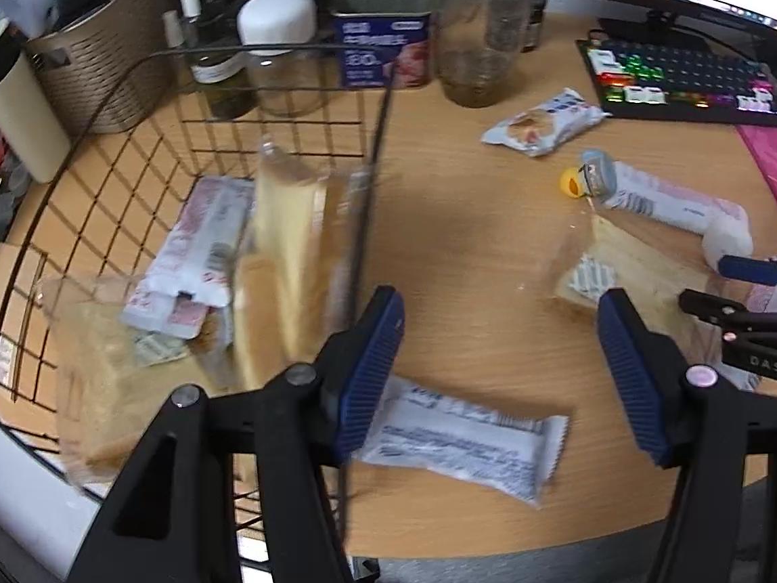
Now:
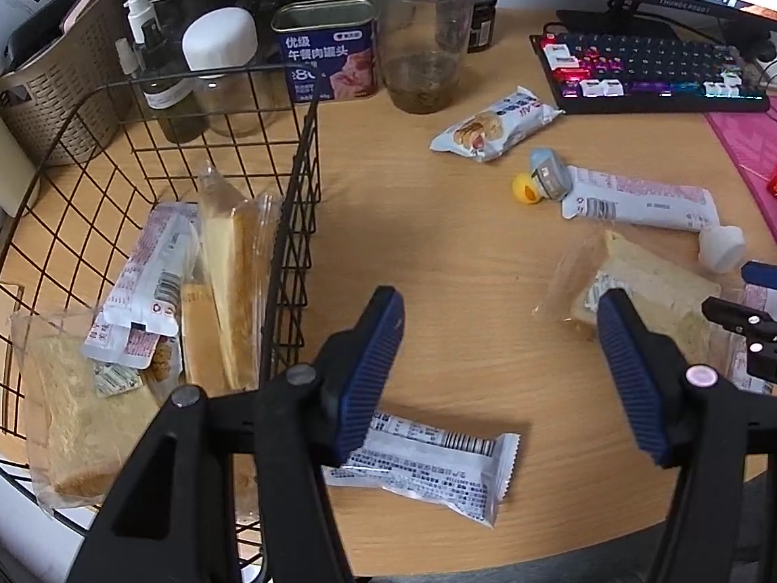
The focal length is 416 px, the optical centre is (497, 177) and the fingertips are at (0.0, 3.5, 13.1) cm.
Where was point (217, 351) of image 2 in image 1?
[276, 324]
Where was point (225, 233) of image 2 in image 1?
[300, 202]
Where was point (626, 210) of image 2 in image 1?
[663, 210]
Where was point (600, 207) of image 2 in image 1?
[639, 203]
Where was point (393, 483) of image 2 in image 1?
[442, 462]
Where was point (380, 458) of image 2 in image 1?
[434, 435]
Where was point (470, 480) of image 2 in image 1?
[522, 459]
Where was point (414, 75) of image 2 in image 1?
[469, 69]
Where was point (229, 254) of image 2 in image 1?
[305, 222]
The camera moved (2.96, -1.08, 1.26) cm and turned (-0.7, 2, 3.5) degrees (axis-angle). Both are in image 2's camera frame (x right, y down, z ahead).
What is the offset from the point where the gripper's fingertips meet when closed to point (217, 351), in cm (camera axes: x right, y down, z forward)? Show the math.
Match in image 1: (276, 324)
Lens distortion: too large to triangulate
Estimated depth ≈ 16.2 cm
Right of the camera ≈ -14.2 cm
Down from the camera ≈ 8.8 cm
From the fingertips = (right, down, depth) − fingertips = (-14.2, 8.8, 16.2) − (0.0, 3.5, 13.1) = (-14.2, 5.3, 3.1) cm
Would closing now pinch that exact spot? no
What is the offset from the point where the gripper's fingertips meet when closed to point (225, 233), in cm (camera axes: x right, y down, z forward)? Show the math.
Match in image 1: (300, 202)
Lens distortion: too large to triangulate
Estimated depth ≈ 15.1 cm
Right of the camera ≈ -11.8 cm
Down from the camera ≈ 2.4 cm
From the fingertips = (right, down, depth) − fingertips = (-11.8, 2.4, 15.1) − (0.0, 3.5, 13.1) = (-11.8, -1.1, 2.0) cm
Would closing now pinch that exact spot? no
